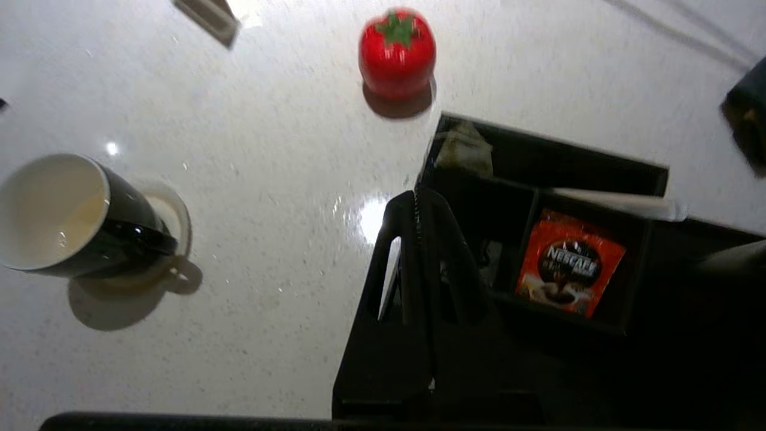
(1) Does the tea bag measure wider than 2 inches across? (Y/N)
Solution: N
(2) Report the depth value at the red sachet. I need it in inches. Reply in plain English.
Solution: Approximately 11.6 inches.
